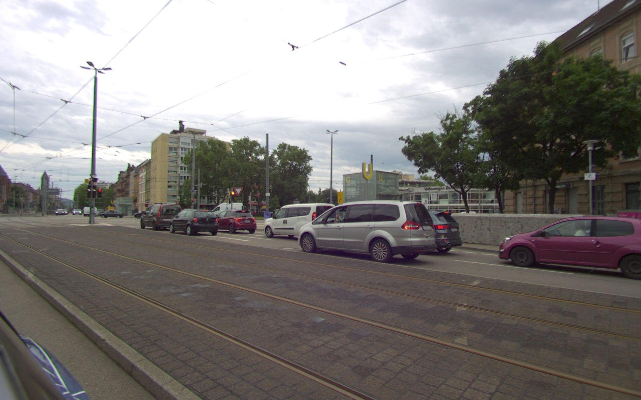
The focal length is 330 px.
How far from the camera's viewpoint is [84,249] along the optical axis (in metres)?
11.4

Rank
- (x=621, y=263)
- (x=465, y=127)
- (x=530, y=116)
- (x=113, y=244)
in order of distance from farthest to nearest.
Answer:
(x=465, y=127) > (x=530, y=116) > (x=113, y=244) > (x=621, y=263)

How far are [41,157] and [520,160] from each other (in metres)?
37.4

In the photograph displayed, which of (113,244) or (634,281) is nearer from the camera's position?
(634,281)

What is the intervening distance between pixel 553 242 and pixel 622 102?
1220 centimetres

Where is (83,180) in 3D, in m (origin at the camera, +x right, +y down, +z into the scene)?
(-19.70, -1.53, 28.26)

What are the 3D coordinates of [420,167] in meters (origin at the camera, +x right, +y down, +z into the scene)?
(11.92, -3.42, 37.72)

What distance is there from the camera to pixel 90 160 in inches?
1197

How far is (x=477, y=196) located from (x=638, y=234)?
75869 mm

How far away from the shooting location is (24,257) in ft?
30.4

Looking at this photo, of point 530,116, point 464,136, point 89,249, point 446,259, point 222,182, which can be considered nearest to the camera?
point 446,259

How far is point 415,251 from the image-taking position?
8.58 m

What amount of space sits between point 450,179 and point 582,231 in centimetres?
2463

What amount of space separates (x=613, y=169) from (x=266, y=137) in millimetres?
28927

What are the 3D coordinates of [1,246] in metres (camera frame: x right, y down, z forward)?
(-11.45, 1.68, 12.15)

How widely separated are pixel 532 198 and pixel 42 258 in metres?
37.7

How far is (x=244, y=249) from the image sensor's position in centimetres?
1156

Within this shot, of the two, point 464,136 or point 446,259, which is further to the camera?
point 464,136

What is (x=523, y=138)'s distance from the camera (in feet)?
79.3

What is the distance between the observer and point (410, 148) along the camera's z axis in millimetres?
35217

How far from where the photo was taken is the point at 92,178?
28795 mm

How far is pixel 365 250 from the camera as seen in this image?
9488mm

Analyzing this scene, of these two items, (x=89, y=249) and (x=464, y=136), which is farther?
(x=464, y=136)
